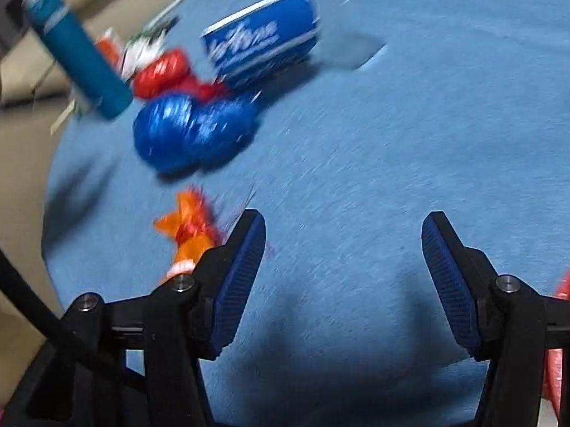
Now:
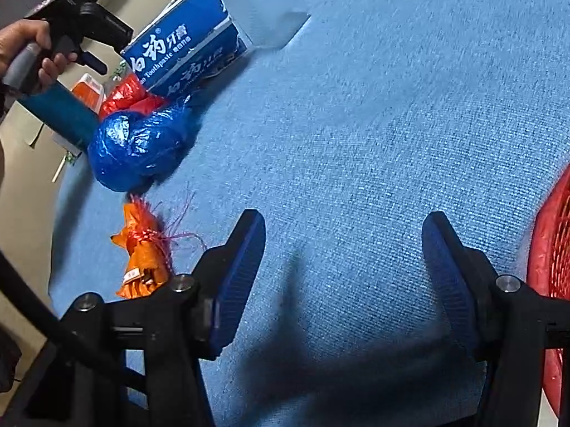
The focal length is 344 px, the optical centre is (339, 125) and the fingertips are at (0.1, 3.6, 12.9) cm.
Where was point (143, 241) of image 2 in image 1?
[201, 234]
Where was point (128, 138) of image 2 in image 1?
[190, 121]
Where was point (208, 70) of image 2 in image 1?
[274, 71]
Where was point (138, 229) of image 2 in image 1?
[195, 220]
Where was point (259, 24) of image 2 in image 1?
[336, 38]
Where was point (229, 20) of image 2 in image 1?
[317, 31]
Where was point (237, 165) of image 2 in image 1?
[309, 176]
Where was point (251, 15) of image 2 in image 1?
[340, 32]
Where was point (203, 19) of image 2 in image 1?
[293, 23]
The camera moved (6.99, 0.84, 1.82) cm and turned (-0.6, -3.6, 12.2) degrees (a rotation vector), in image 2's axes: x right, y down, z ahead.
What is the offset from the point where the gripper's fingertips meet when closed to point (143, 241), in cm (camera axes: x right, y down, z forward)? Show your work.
In image 1: (201, 234)
Lens distortion: too large to triangulate
Depth by eye ~ 19.4 cm
Right of the camera ~ -13.2 cm
Down from the camera ~ 7.8 cm
From the fingertips = (right, down, depth) - fingertips = (-13.2, 7.8, 19.4) - (0.1, 3.6, 12.9) = (-13.3, 4.2, 6.5) cm
Would the fingertips close on that exact spot? no
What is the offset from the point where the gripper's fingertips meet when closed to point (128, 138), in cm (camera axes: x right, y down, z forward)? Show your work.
In image 1: (190, 121)
Lens distortion: too large to triangulate
Depth by eye ~ 23.8 cm
Right of the camera ~ -16.9 cm
Down from the camera ~ 1.0 cm
From the fingertips = (right, down, depth) - fingertips = (-16.9, 1.0, 23.8) - (0.1, 3.6, 12.9) = (-17.0, -2.6, 10.9) cm
Would the fingertips close on that exact spot? no
